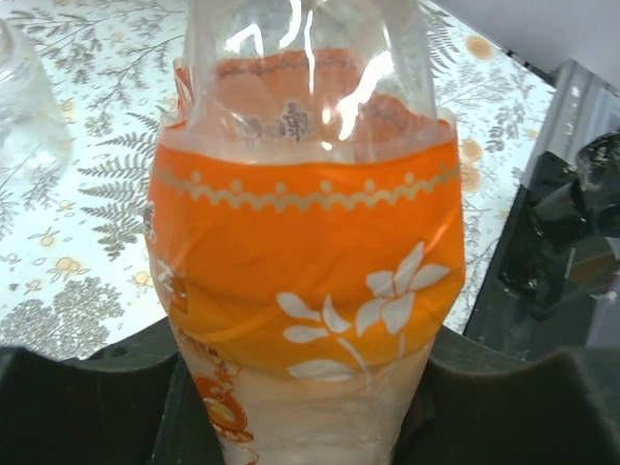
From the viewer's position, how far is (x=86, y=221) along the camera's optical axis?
13.41 inches

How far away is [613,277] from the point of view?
467 millimetres

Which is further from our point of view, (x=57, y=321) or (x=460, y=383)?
(x=57, y=321)

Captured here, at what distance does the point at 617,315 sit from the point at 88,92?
1.969ft

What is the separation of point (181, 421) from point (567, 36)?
711mm

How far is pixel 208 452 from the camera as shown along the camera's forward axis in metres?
0.08

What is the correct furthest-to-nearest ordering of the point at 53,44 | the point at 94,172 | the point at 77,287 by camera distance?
the point at 53,44 > the point at 94,172 > the point at 77,287

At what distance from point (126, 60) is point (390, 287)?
1.445ft

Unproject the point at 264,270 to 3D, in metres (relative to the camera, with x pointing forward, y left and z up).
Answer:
(0.051, 0.006, -0.005)

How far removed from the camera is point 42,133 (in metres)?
0.32

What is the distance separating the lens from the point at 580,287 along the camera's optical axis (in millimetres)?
451

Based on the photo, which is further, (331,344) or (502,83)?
(502,83)

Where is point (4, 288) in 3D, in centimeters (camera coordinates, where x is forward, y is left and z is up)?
(30.7, 23.0, -4.3)

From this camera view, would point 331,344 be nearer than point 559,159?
Yes

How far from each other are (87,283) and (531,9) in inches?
25.52

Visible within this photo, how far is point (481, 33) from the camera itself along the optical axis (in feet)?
1.95

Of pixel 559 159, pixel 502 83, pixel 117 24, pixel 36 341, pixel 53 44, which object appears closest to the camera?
pixel 36 341

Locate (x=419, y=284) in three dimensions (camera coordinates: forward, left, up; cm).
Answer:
(5.4, -1.4, -0.7)

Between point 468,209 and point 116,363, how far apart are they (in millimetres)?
438

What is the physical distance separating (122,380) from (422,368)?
44 mm

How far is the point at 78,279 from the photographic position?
0.32m

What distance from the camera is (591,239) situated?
1.548 feet

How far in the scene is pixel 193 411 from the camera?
0.07 m
